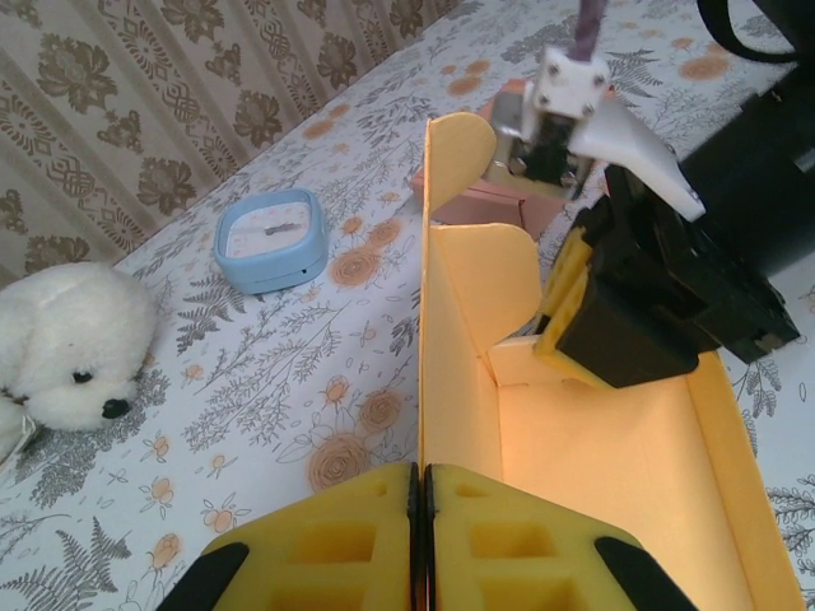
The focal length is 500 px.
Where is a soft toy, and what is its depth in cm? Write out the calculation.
Position in the image: (63, 343)
Edge pixels: (78, 262), (78, 430)
Apparent span = 430 - 262 = 168 px
Physical span ≈ 12.3 cm
Depth = focal length * physical span / apparent span = 500 * 12.3 / 168 = 36.6 cm
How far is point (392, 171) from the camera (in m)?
0.49
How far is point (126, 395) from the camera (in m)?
0.38
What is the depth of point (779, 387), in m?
0.25
